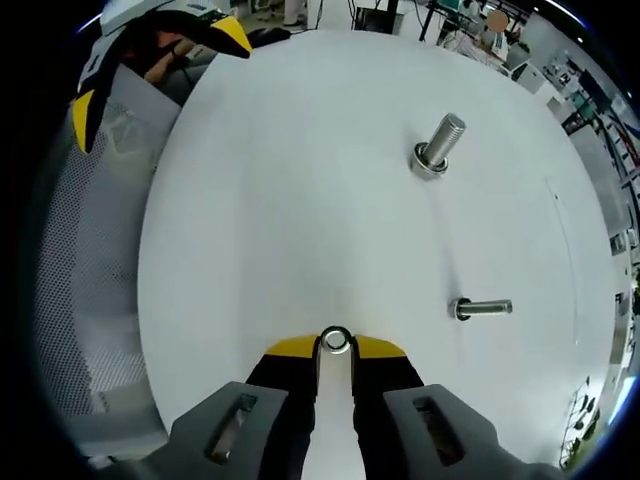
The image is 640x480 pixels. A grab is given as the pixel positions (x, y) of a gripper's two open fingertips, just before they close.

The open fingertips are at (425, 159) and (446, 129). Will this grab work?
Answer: Yes

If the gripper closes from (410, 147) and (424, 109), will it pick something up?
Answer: No

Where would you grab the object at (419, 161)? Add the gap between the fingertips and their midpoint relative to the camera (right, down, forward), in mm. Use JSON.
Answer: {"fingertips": [[413, 127], [466, 165]], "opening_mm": 55, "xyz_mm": [94, -82, 144]}

